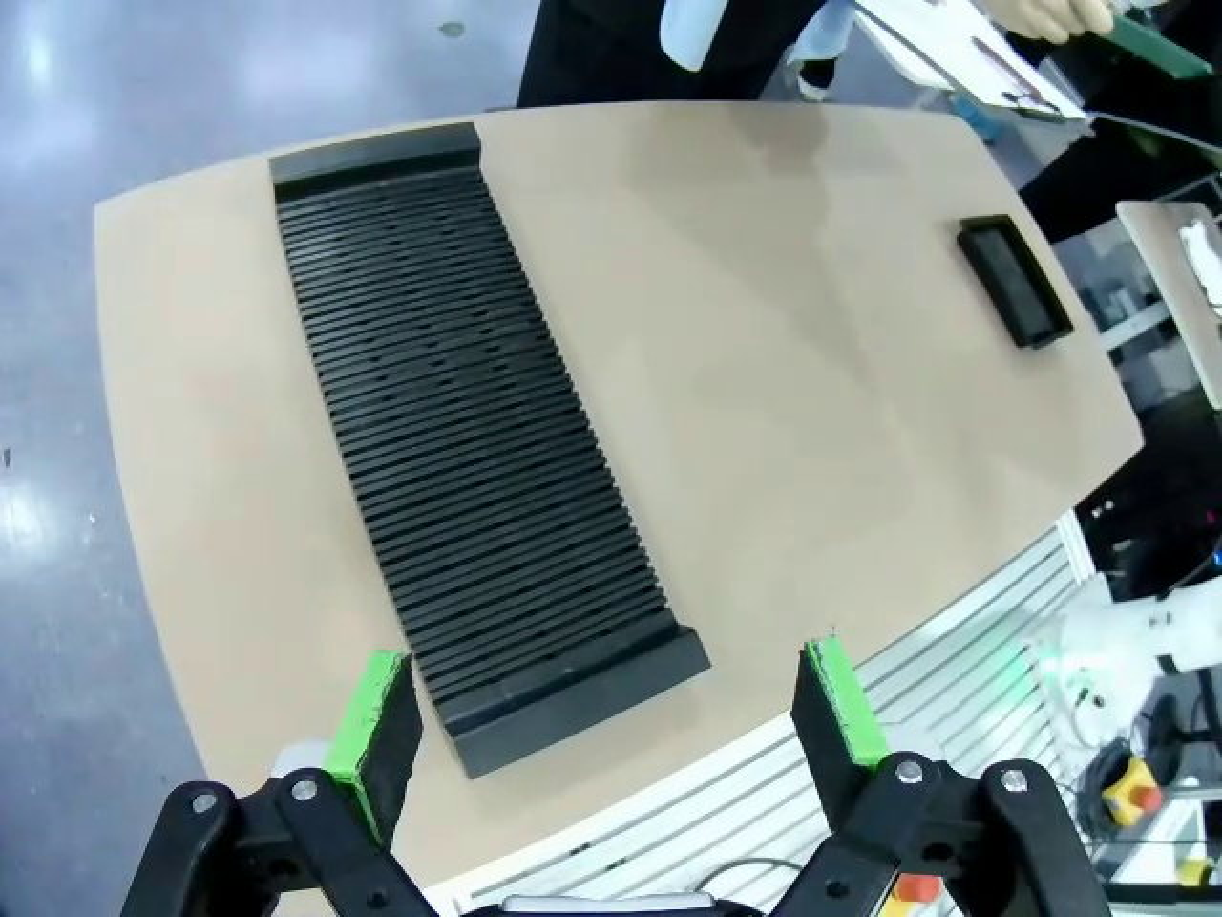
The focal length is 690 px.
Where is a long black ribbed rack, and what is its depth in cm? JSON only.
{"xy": [541, 629], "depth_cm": 45.0}
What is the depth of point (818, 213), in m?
0.710
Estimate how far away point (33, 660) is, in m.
0.999
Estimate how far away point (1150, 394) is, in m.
2.417
